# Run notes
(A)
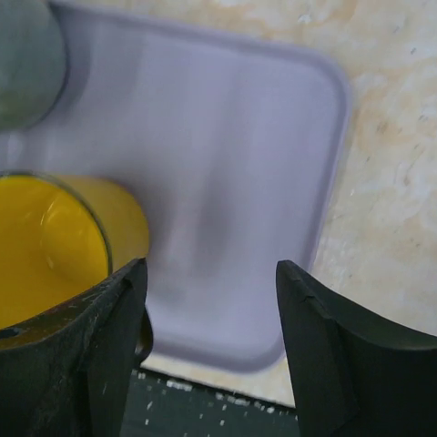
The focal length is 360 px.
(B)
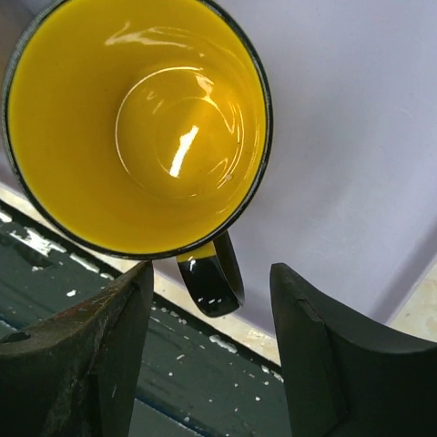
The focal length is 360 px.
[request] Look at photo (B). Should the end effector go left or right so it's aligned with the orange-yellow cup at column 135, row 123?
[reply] Left
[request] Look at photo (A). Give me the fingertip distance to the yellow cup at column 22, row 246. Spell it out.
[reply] Fourteen centimetres
